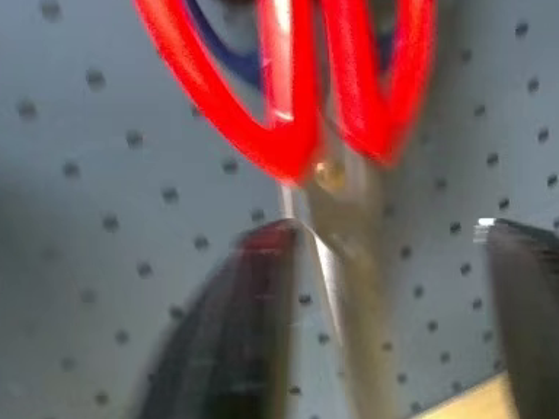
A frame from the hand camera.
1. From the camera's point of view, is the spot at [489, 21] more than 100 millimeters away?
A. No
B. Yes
B
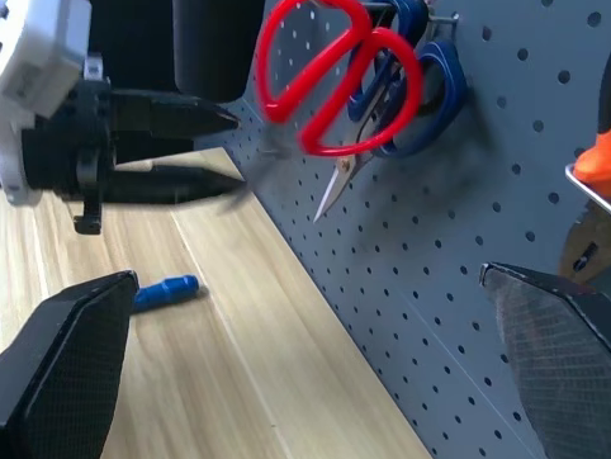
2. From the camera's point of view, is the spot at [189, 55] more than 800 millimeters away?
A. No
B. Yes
A
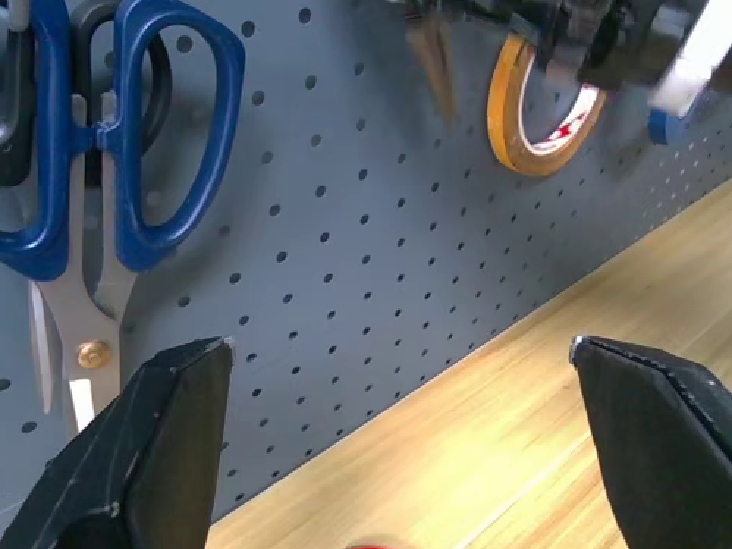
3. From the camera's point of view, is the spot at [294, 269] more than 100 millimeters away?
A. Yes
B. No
A
